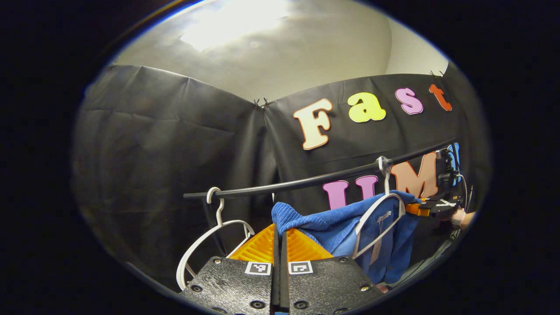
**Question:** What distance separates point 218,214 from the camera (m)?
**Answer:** 0.243 meters

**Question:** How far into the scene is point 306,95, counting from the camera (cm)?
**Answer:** 89.4 centimeters

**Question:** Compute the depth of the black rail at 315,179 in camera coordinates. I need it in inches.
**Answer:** 9.2 inches

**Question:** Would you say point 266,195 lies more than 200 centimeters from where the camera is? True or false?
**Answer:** false

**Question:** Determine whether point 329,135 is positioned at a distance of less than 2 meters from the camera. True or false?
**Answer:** true

